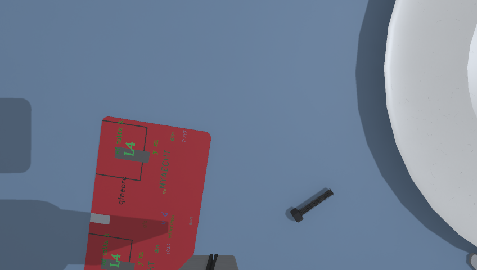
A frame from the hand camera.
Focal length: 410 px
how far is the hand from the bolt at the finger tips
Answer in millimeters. 72
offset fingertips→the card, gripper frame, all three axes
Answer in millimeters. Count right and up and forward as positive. [-38, 13, 59]
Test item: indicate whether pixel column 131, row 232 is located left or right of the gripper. left
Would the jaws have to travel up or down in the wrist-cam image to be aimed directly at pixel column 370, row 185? up
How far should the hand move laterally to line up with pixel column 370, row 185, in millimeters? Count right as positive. 74
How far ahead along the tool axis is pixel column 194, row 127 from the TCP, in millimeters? 58
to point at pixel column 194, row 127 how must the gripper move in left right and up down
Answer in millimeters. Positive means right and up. [-13, 47]
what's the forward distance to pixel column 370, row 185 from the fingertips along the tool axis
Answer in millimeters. 60
